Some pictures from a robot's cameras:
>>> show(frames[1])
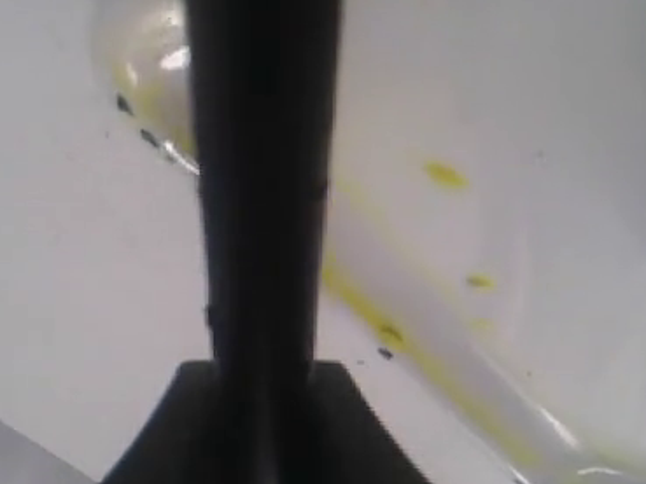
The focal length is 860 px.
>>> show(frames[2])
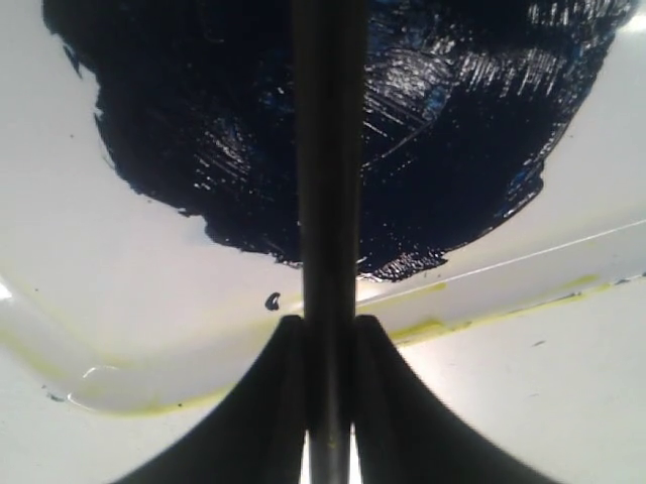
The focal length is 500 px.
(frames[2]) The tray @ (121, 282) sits 6.3in from the camera.
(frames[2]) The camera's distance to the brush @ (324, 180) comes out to 3.6in.
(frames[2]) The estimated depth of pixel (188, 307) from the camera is 6.6in.
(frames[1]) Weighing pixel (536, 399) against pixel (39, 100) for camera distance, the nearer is pixel (39, 100).
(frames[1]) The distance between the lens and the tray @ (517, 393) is 8.1in.
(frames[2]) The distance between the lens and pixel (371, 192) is 5.7in.
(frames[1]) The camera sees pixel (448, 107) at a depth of 5.1in.
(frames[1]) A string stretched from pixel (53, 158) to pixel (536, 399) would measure 4.9in.
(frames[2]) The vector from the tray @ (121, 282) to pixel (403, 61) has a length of 4.3in.
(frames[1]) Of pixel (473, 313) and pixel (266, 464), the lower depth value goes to pixel (266, 464).
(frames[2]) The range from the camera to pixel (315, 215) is 3.7in.
